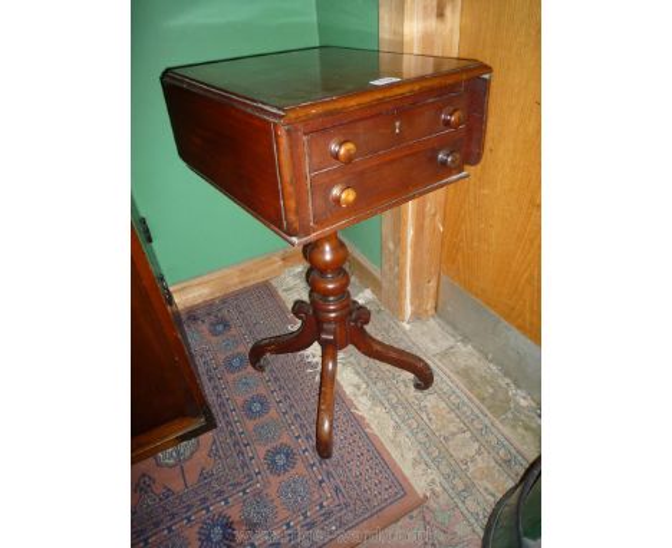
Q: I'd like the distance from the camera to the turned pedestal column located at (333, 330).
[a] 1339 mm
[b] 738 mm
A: a
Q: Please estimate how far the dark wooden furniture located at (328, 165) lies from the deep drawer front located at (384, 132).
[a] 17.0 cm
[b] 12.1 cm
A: b
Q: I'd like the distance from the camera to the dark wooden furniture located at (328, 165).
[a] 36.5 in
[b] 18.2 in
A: a
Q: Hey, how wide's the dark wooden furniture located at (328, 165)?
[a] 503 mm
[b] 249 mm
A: a
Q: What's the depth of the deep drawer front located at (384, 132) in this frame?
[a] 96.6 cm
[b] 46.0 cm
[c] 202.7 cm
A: a
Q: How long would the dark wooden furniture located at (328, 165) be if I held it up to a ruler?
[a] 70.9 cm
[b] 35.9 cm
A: a
